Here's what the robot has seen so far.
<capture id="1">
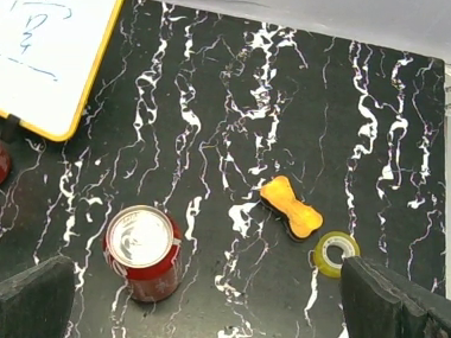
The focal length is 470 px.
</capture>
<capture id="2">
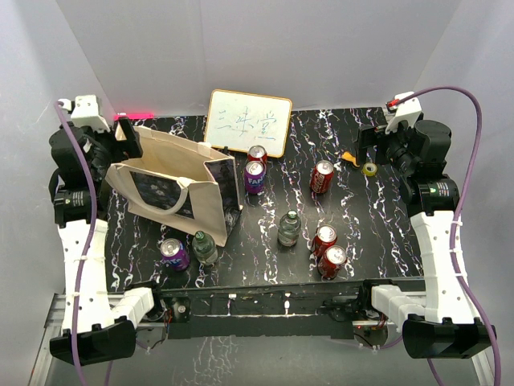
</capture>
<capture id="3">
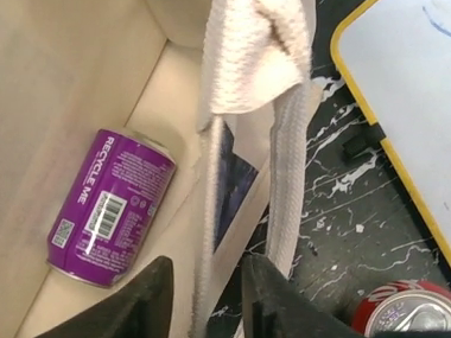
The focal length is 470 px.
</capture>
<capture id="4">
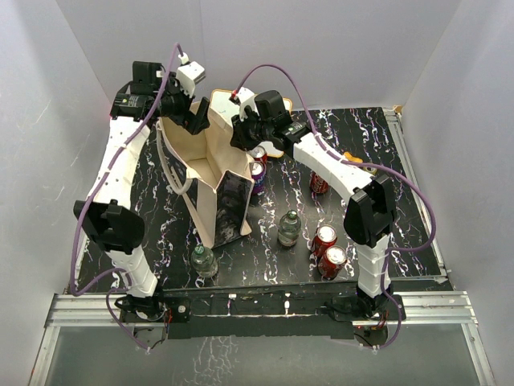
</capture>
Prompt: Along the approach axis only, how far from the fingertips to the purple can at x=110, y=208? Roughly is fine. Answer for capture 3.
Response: 13 cm

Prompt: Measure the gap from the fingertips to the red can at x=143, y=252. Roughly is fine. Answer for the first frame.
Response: 23 cm

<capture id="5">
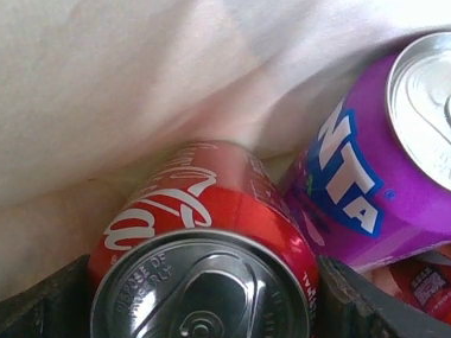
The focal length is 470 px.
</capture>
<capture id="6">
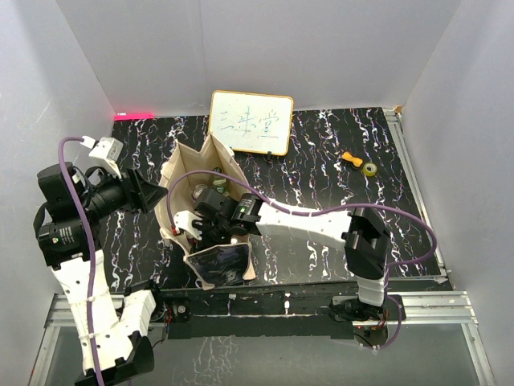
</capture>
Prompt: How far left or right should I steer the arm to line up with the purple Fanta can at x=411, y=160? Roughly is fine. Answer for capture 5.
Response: Right: 6 cm

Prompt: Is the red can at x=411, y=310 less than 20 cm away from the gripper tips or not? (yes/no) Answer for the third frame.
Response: Yes

